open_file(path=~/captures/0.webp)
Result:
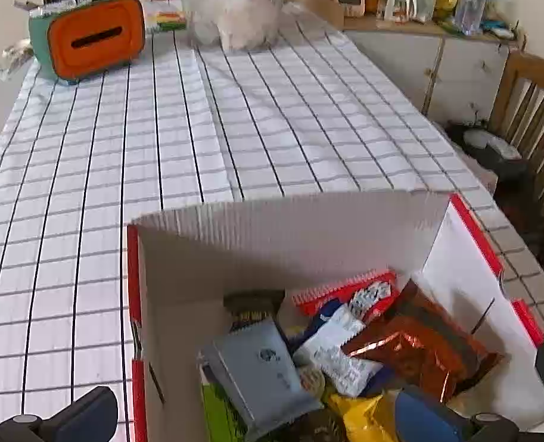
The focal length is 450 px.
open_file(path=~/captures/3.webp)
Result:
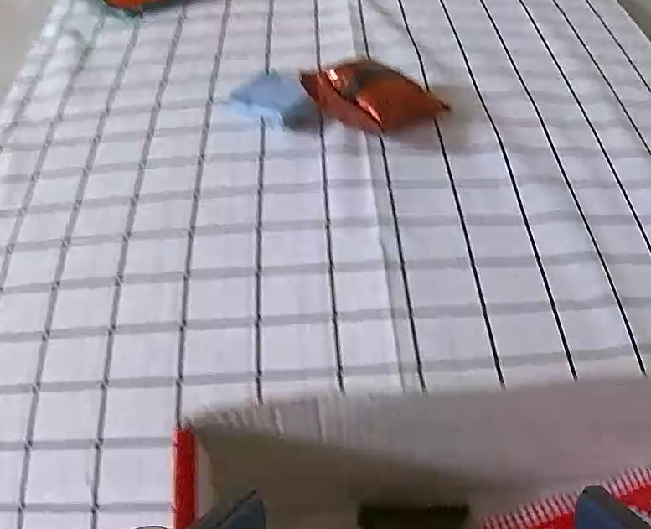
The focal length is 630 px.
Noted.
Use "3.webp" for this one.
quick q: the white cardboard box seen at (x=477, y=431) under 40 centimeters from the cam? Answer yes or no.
Yes.

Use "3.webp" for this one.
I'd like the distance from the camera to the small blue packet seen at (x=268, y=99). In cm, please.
It's roughly 50.5 centimeters from the lens.

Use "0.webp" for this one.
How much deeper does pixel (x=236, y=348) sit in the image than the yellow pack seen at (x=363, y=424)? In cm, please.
5.3 centimeters.

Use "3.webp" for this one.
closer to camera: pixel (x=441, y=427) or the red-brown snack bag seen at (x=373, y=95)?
Pixel (x=441, y=427), I think.

